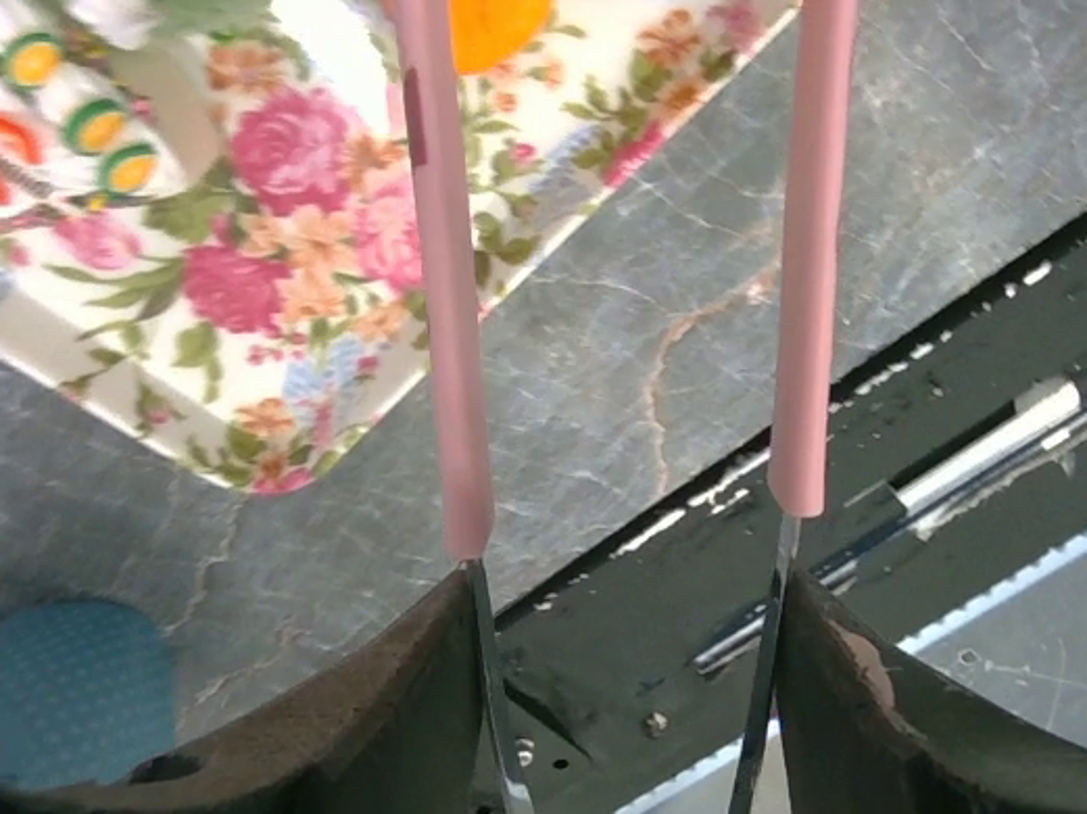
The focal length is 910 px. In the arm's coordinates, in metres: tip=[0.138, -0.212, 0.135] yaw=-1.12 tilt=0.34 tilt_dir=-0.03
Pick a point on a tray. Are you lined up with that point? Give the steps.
Tray: at (211, 312)
Spot straight below the gripper: (556, 292)
Offset right in the picture ≈ -0.091 m
Offset up in the picture ≈ 0.003 m
Picture right, in the arm's axes = (cos(yaw), sin(yaw)) = (cos(-1.12), sin(-1.12)) = (0.436, -0.900)
Picture up, in the arm's axes = (-sin(yaw), cos(yaw)) = (0.900, 0.436)
Move = offset right · picture right + offset up · picture up = -0.091 · (0.436, -0.900) + 0.003 · (0.900, 0.436) = (-0.037, 0.083) m
Target = tip + move = (0.138, -0.212) + (-0.037, 0.083) = (0.101, -0.129) m
Distance to move = √((-0.037)² + 0.083²) = 0.091 m
Lined up (within 0.02 m)? 0.091 ≥ 0.02, so no
